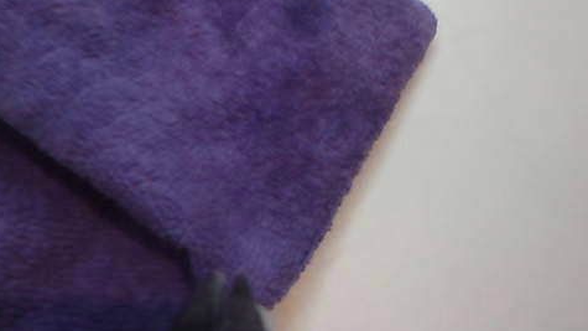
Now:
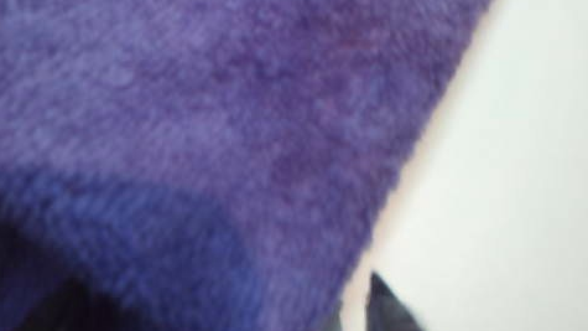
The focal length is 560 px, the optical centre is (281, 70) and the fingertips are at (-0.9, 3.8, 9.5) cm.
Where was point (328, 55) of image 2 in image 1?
[303, 104]
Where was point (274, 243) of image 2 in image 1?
[267, 222]
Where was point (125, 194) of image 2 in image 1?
[178, 183]
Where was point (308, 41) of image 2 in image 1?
[290, 96]
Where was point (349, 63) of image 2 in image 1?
[317, 110]
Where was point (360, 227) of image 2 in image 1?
[324, 214]
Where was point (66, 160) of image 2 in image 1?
[145, 162]
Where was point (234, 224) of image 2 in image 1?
[242, 210]
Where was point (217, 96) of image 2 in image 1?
[229, 131]
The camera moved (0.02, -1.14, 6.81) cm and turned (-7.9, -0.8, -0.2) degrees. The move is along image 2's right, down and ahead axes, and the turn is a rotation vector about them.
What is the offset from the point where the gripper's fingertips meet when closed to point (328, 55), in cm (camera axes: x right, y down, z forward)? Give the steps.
In image 1: (303, 104)
Lens distortion: small
Without the rotation = (303, 104) rotated by (7.9, 0.8, 0.2) degrees = (311, 27)
Parallax in y = 27 - 55 = -28 px
Pixels from centre = 27 - 70 = -43 px
Depth = (focal length · move down - pixels from centre · move ahead) / parallax = (560 · (-1.14) - (-43) · 6.81) / (-28) = (-638.4 - (-292.83)) / (-28) = -345.57 / (-28) = 12.3 cm
Right of the camera = (x - centre x) · depth / focal length = (328 - 281) · 12.3 / 560 = 1.0 cm
Down from the camera = (y - centre y) · depth / focal length = (55 - 70) · 12.3 / 560 = -0.3 cm
Offset = (right, down, depth) - fingertips = (1.0, -0.3, 12.3) - (-0.9, 3.8, 9.5) = (1.9, -4.1, 2.8) cm
Would closing now pinch that exact spot? no
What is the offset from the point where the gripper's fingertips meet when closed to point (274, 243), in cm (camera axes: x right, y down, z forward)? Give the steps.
In image 1: (267, 222)
Lens distortion: small
Without the rotation = (267, 222) rotated by (7.9, 0.8, 0.2) degrees = (275, 142)
Parallax in y = 142 - 243 = -101 px
Pixels from centre = 142 - 70 = 72 px
Depth = (focal length · move down - pixels from centre · move ahead) / parallax = (560 · (-1.14) - 72 · 6.81) / (-101) = (-638.4 - 490.32) / (-101) = -1128.72 / (-101) = 11.2 cm
Right of the camera = (x - centre x) · depth / focal length = (274 - 281) · 11.2 / 560 = -0.1 cm
Down from the camera = (y - centre y) · depth / focal length = (243 - 70) · 11.2 / 560 = 3.5 cm
Offset = (right, down, depth) - fingertips = (-0.1, 3.5, 11.2) - (-0.9, 3.8, 9.5) = (0.8, -0.3, 1.7) cm
Would closing now pinch that exact spot? no
